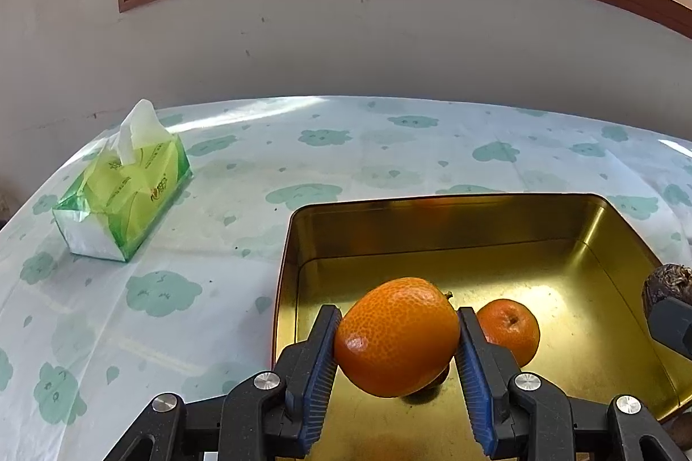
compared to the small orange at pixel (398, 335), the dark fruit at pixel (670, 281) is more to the right in this shot.
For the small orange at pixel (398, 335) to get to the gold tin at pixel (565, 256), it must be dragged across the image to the right.
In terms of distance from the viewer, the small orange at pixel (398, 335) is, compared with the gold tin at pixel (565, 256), closer.
